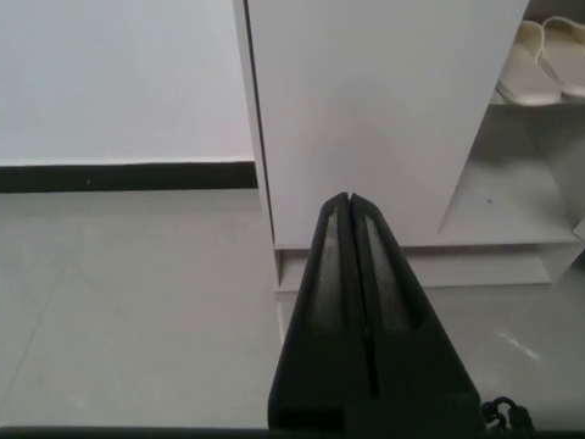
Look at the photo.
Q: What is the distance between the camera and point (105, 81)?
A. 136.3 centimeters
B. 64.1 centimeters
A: B. 64.1 centimeters
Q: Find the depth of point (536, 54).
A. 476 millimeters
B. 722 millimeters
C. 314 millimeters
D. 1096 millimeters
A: A. 476 millimeters
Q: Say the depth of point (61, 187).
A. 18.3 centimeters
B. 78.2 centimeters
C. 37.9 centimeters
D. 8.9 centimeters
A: B. 78.2 centimeters
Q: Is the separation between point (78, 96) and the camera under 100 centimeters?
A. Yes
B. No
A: A. Yes
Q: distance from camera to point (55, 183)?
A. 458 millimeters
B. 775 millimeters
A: B. 775 millimeters
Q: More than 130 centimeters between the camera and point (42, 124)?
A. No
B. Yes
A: A. No
